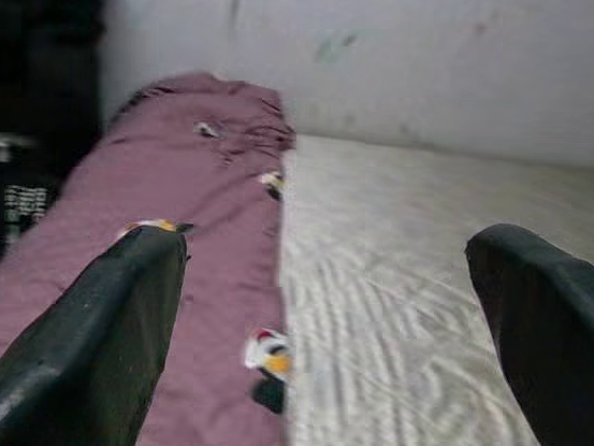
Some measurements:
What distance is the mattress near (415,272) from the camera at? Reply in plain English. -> That's 79.2 cm.
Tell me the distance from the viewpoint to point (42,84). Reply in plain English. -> Approximately 98.4 cm.
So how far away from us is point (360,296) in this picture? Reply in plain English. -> 71.7 cm from the camera.
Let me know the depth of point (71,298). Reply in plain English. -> It's roughly 6.3 cm from the lens.
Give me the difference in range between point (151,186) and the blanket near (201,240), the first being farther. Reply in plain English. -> Point (151,186) is farther by 12.8 cm.
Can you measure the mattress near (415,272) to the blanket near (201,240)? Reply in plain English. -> Roughly 38.7 cm in a straight line.
